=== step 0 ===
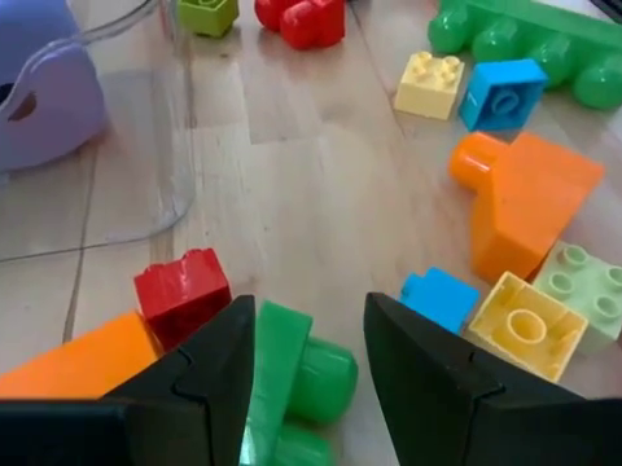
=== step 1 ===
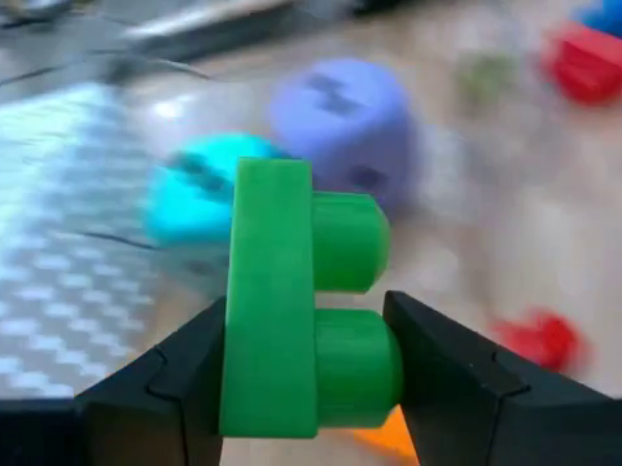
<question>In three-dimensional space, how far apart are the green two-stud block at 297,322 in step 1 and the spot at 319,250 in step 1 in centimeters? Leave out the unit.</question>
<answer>2</answer>
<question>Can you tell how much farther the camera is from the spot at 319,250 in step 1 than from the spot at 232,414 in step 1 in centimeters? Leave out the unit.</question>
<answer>2</answer>
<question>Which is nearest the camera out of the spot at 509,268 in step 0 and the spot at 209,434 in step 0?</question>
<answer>spot at 209,434 in step 0</answer>
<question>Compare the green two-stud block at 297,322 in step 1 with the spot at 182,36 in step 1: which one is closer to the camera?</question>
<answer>green two-stud block at 297,322 in step 1</answer>
